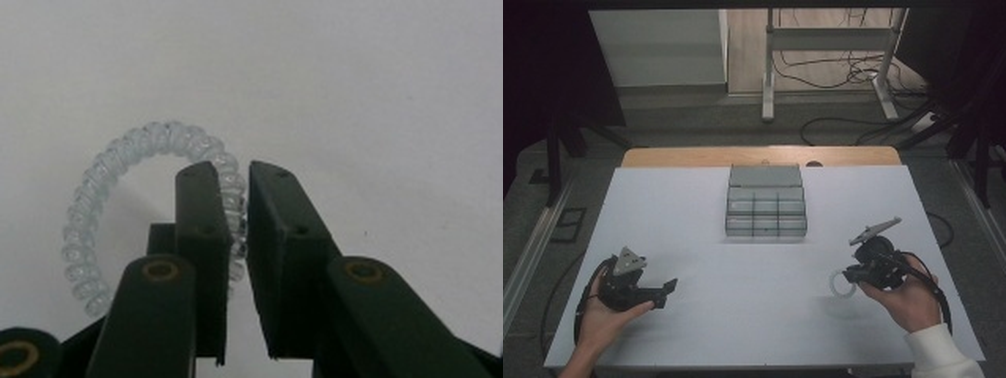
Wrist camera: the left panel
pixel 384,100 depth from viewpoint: 19.8 cm
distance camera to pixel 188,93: 19.0 cm
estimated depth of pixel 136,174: 18.1 cm
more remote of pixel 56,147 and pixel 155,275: Pixel 56,147
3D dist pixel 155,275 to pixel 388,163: 14.4 cm
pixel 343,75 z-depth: 19.8 cm
